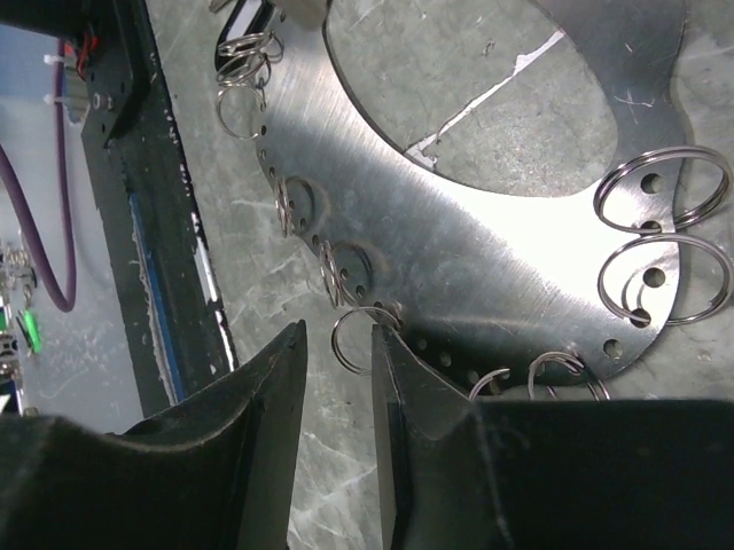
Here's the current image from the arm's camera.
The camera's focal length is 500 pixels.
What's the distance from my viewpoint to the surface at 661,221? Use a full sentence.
In camera coordinates, the surface at 661,221 has a depth of 10.4 cm.
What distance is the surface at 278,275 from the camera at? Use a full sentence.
From the lens, the surface at 278,275 is about 20.4 cm away.
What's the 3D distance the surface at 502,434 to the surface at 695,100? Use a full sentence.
Measured in 3D, the distance from the surface at 502,434 to the surface at 695,100 is 9.8 cm.
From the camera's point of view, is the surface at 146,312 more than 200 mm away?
yes
